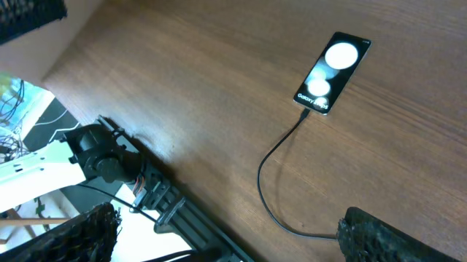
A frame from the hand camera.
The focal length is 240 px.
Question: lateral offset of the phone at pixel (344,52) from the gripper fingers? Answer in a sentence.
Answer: The lateral move that lines the hand up with the phone at pixel (344,52) is 21 centimetres right.

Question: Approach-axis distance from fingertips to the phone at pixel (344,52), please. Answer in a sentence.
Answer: Only counting the approach direction, the phone at pixel (344,52) is forward of the fingertip plane by 39 centimetres.

